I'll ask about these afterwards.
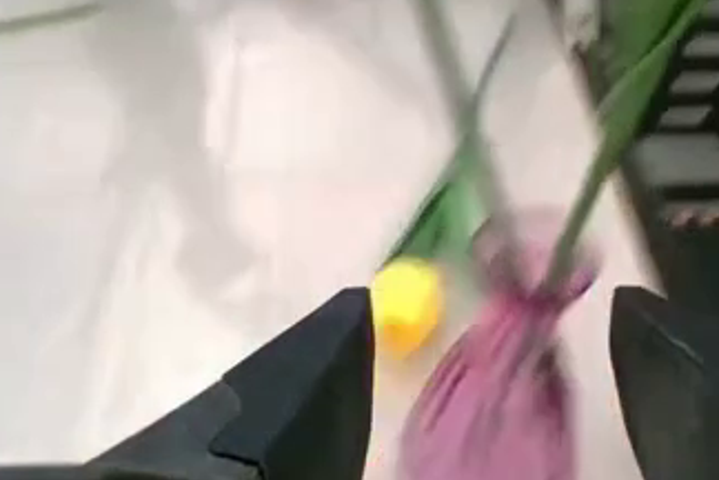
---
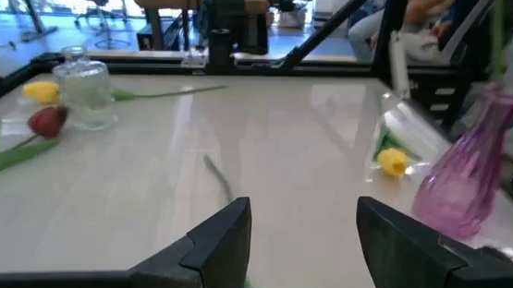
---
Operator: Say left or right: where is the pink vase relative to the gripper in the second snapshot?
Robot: right
